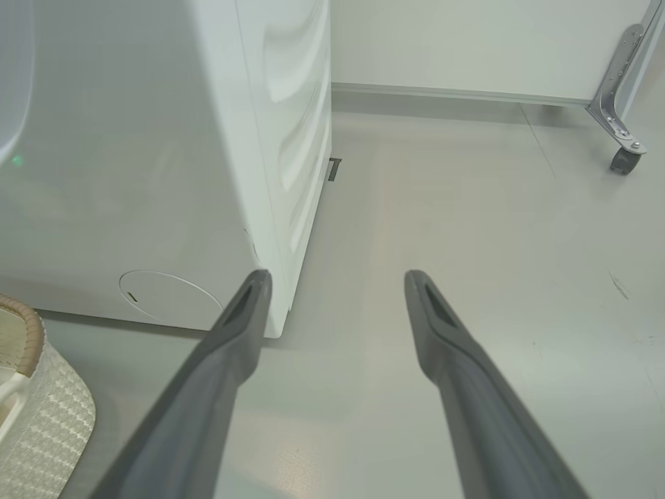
Q: What distance is pixel (x=621, y=457) from the camera at? Reply in plain English.
A: Depth: 318 millimeters.
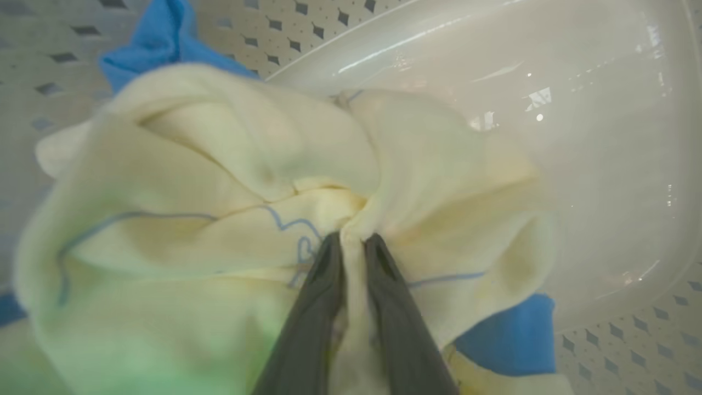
Q: What distance is the basket @ (x=613, y=137) from the camera at? Reply in plain English.
A: Depth: 112 millimeters.
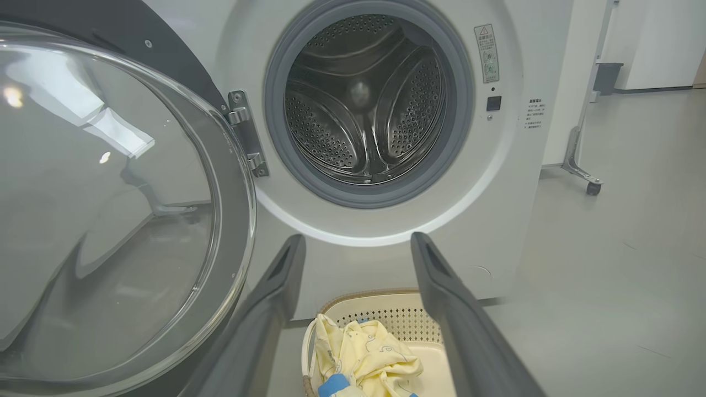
Q: What distance is pixel (x=457, y=87) from the camera at? Reply in plain English.
A: Depth: 404 millimeters.
